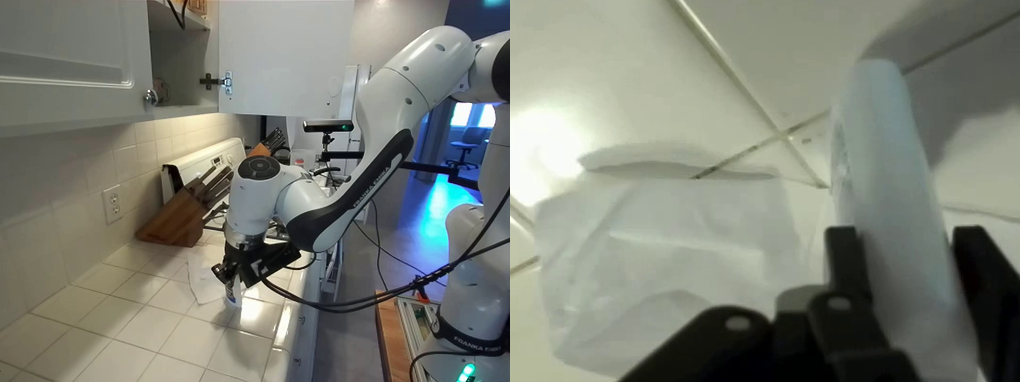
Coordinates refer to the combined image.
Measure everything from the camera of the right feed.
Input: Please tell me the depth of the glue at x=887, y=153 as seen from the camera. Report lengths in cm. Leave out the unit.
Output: 18.0
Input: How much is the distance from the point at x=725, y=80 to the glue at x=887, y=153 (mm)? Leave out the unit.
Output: 75
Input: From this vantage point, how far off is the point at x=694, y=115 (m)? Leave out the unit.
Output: 0.245
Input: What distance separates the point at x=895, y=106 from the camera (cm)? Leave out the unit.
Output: 19.5
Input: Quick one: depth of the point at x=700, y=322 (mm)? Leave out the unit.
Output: 121
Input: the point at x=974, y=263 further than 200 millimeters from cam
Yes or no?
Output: no
